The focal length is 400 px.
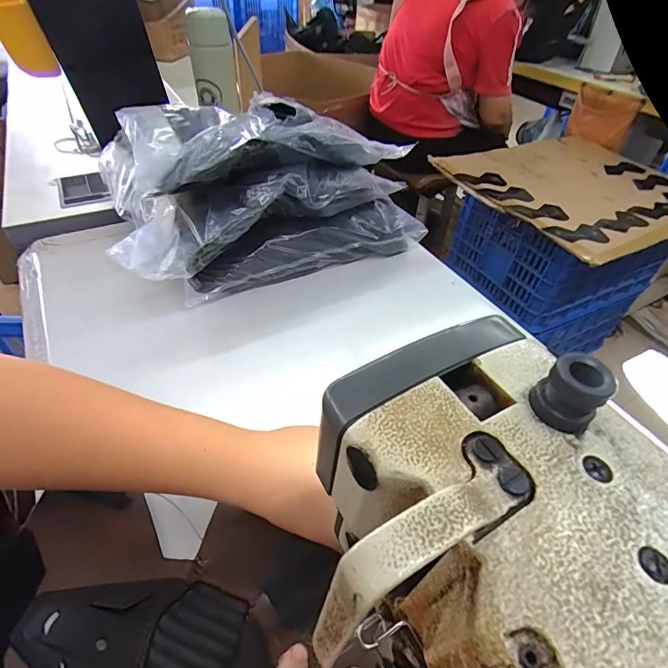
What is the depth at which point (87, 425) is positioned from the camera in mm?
230

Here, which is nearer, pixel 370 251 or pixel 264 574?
pixel 264 574

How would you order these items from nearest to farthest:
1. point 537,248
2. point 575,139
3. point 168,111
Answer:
point 168,111 → point 537,248 → point 575,139

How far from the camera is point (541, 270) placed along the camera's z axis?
107.4cm

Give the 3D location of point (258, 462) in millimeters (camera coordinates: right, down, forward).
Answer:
(-48, 81, 254)

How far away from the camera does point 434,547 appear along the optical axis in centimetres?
8.1

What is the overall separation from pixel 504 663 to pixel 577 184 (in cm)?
135.4

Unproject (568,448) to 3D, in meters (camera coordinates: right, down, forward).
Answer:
(0.065, 0.032, 0.111)

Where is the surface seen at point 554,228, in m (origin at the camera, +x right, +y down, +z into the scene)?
(0.529, -0.252, 0.961)

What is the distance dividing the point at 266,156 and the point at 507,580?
17.88 inches

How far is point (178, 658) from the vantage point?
24.0 cm

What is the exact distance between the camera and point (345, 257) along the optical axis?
541 mm

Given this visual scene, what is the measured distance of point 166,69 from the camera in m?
1.263

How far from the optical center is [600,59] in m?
1.472

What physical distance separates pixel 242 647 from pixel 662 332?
1.965 m

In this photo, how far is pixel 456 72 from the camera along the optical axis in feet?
3.886

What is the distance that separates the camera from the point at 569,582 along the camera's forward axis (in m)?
0.088

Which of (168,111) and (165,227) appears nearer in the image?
(165,227)

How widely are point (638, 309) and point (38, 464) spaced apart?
6.738ft

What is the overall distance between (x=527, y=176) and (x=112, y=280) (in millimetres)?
1141

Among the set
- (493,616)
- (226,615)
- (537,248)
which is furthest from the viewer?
(537,248)

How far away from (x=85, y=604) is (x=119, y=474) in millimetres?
75

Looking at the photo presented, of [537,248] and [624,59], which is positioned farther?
[624,59]
